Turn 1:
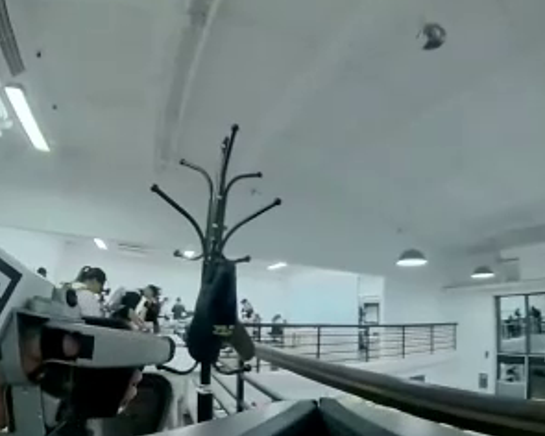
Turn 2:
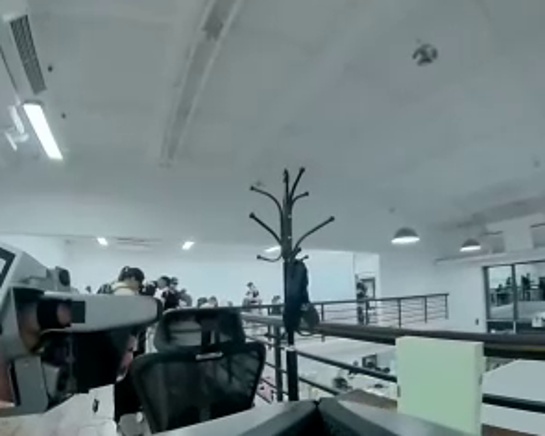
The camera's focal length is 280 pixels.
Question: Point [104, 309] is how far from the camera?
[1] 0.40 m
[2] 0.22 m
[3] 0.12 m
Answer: [2]

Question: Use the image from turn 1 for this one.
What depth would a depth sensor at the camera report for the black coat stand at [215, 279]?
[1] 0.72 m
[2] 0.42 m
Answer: [1]

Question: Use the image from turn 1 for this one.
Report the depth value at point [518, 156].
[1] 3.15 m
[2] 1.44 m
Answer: [1]

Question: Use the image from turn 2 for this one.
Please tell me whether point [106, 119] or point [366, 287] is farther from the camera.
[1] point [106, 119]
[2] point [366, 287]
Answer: [2]

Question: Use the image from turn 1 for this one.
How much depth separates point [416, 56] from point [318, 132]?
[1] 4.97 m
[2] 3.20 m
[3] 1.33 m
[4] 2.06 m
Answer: [3]

